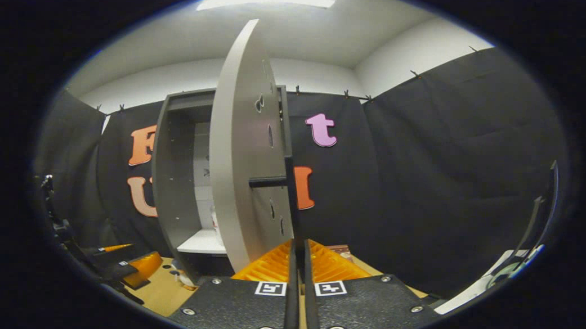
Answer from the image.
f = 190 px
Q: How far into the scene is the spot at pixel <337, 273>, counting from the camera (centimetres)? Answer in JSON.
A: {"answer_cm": 6.8}
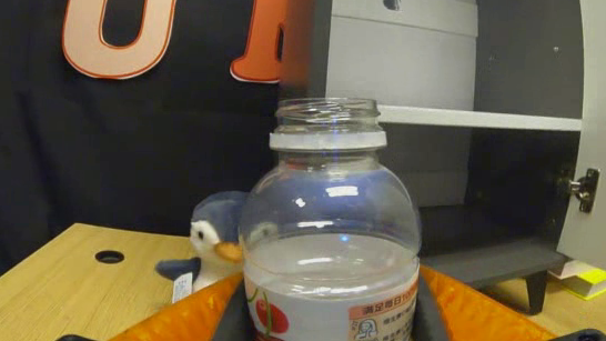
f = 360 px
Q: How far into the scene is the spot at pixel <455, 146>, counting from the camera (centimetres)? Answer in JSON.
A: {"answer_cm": 59.1}
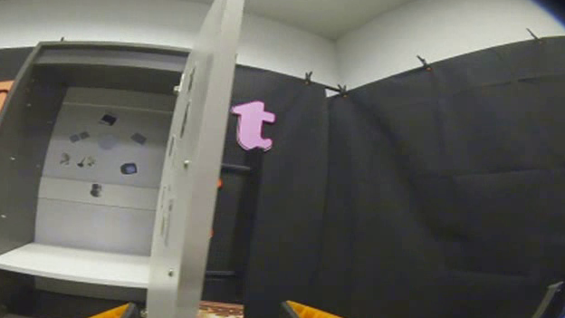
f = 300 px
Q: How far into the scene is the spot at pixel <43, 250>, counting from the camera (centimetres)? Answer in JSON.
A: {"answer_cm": 43.1}
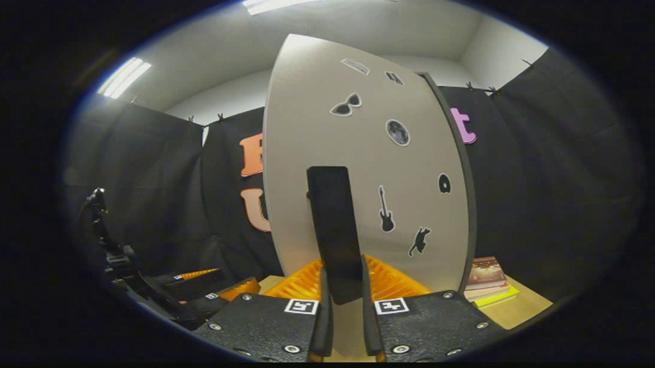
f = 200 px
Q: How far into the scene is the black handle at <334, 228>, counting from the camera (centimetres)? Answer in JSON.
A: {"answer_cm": 12.5}
